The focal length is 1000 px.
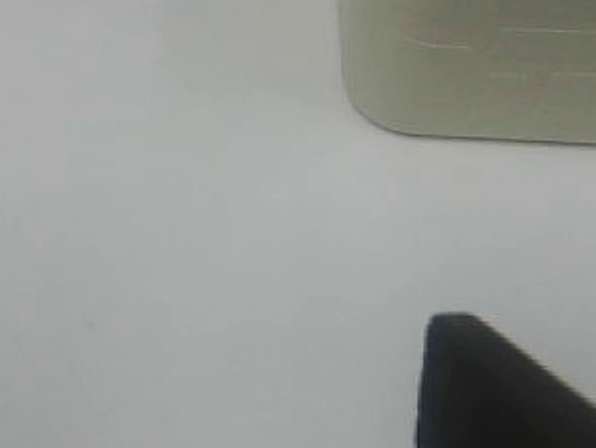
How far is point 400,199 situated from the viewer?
1.460ft

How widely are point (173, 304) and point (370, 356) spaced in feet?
0.259

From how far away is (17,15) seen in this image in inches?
19.01

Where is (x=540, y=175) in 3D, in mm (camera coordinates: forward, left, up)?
(460, -105, 22)

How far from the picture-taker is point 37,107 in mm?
451

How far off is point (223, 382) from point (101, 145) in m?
0.125

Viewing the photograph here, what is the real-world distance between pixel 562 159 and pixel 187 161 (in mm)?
166

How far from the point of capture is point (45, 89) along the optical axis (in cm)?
45.8

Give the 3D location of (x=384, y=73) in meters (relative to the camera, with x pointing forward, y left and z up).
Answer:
(0.431, -0.037, 0.064)

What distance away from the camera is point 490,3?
384 mm

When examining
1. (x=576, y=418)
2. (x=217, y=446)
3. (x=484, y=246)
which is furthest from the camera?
(x=484, y=246)

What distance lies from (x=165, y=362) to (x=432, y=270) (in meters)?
0.117

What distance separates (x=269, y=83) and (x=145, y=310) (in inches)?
5.29

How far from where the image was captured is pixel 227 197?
43.6 cm

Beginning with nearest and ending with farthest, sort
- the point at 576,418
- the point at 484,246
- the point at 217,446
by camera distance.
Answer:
the point at 576,418
the point at 217,446
the point at 484,246

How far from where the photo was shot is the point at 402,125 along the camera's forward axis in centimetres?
45.6

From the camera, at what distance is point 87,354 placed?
38.7 centimetres

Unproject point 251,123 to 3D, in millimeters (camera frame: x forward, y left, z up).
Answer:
(460, 21, 46)

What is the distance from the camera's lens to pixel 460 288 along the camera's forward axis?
423 mm

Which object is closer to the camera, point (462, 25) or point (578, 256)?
point (462, 25)

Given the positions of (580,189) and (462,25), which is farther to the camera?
(580,189)

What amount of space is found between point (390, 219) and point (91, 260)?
12.8 centimetres

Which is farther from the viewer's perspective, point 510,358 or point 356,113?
point 356,113
